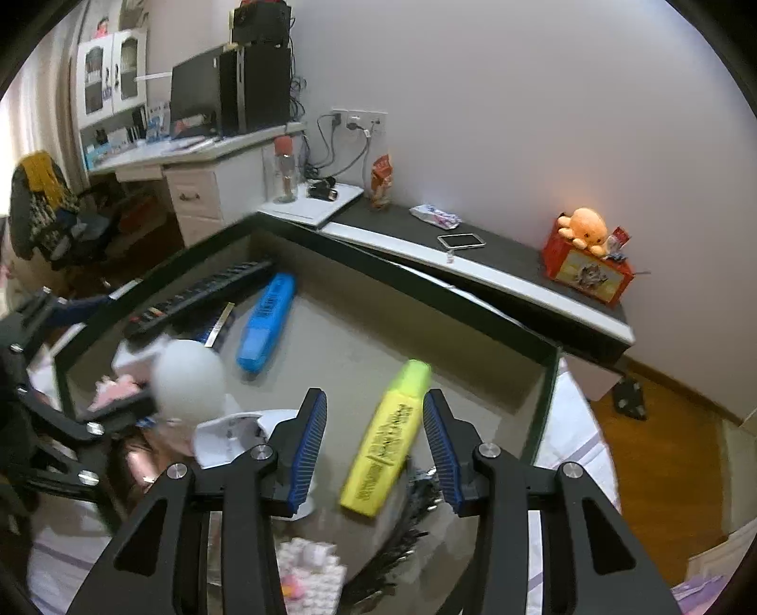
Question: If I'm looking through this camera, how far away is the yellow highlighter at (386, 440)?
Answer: roughly 151 millimeters

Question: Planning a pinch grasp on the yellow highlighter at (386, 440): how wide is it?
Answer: roughly 27 millimeters

